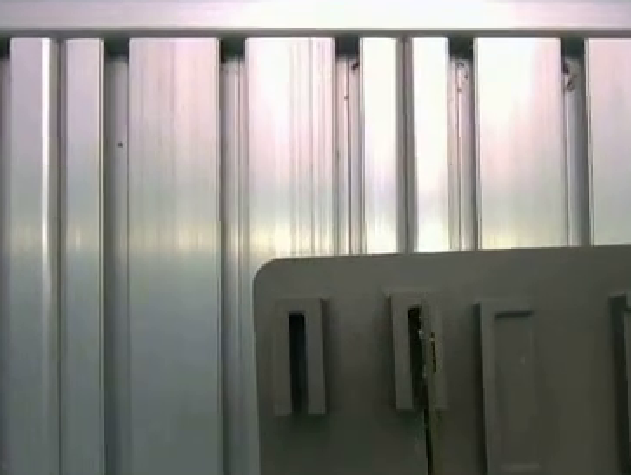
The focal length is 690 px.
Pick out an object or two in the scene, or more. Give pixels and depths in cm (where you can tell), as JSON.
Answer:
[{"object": "ram", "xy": [433, 444]}, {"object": "slot block", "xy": [411, 352], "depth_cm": 21.5}]

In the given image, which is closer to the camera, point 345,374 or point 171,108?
point 345,374

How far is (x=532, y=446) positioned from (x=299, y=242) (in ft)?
0.34

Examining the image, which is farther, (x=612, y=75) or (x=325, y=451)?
(x=612, y=75)

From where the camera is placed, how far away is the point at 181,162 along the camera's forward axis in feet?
0.81

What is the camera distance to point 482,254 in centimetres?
22.4

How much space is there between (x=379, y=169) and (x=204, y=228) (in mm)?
63

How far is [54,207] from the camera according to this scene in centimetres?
24.9

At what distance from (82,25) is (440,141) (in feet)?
0.42

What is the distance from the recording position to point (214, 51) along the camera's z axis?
25.2cm

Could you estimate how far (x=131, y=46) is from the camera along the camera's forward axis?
254 millimetres

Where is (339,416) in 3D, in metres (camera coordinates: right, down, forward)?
(0.008, 0.058, 0.220)

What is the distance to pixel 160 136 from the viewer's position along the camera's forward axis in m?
0.25

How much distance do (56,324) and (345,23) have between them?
0.14 meters

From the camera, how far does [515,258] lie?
223 millimetres

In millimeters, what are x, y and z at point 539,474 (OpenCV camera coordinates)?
(70, 74, 204)

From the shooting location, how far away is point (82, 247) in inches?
9.63

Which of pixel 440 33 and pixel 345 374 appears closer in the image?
pixel 345 374
